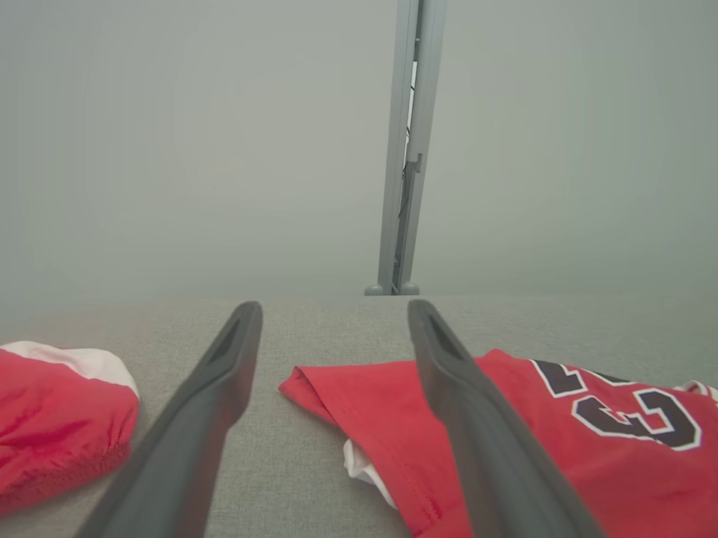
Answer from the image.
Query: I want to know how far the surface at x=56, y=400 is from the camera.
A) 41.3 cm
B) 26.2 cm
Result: B
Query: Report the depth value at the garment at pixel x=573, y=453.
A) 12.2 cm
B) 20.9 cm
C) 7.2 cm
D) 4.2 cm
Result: B
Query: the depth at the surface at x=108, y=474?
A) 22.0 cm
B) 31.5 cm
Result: A
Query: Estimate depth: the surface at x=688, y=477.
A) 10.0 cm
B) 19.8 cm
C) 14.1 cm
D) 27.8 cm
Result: B
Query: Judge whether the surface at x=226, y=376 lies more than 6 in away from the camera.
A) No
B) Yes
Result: A
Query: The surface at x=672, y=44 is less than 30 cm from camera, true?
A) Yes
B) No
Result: B
